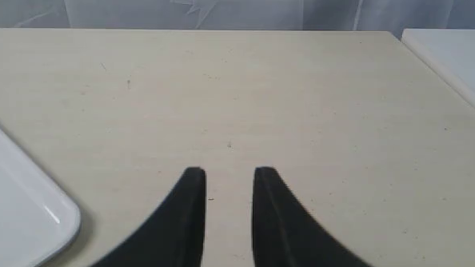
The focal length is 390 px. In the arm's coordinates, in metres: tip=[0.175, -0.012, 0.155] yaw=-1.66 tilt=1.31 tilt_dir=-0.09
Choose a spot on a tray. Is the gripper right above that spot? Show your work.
Tray: at (17, 228)
Where the gripper would land: below the image
Gap right in the image ≈ -0.164 m
Gap up in the image ≈ 0.115 m
Image right, in the arm's axes = (cos(yaw), sin(yaw)) = (cos(-1.66), sin(-1.66)) = (-0.089, -0.996)
Image up, in the arm's axes = (-sin(yaw), cos(yaw)) = (0.996, -0.089)
Move = gap right × image right + gap up × image up = -0.164 × (-0.089, -0.996) + 0.115 × (0.996, -0.089) = (0.129, 0.153) m
Target = tip + move = (0.175, -0.012) + (0.129, 0.153) = (0.304, 0.141) m
Distance to move = √(0.129² + 0.153²) = 0.200 m
Lined up (within 0.02 m)? 0.200 ≥ 0.02, so no
